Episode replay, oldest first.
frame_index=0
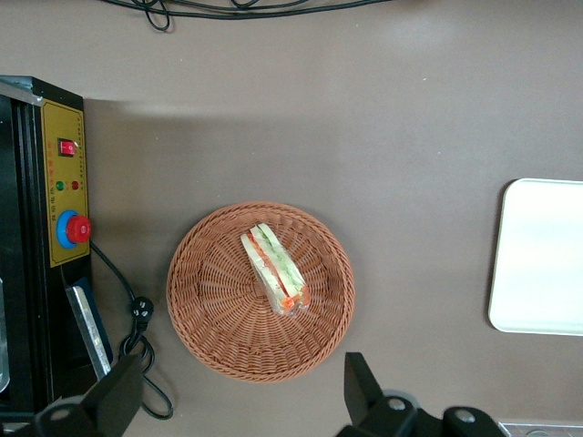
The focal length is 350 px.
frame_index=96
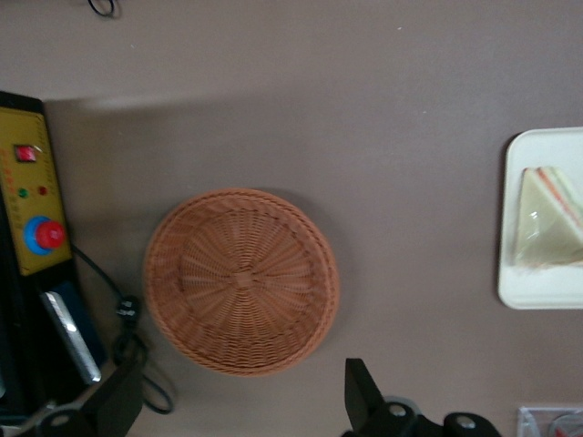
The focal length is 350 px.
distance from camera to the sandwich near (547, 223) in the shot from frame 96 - 517 millimetres
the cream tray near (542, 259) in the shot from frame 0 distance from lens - 601 millimetres
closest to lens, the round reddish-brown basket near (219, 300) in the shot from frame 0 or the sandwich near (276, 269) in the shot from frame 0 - The sandwich
